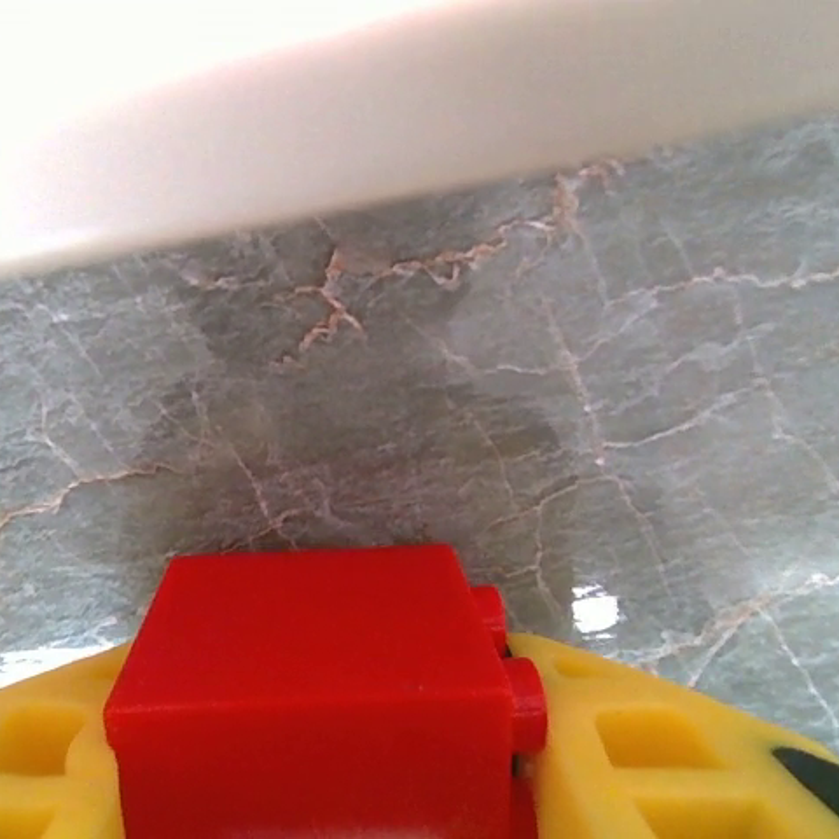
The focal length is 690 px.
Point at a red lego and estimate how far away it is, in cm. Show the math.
Position in the image: (312, 691)
Opposite edges: (112, 693), (540, 693)
Apparent size = 540 − 112 = 428 px
True size ≈ 4.3 cm
Depth = focal length × true size / apparent size = 690 × 4.3 / 428 = 6.9 cm
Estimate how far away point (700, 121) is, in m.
0.082
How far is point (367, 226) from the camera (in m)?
0.086
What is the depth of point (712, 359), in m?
0.089
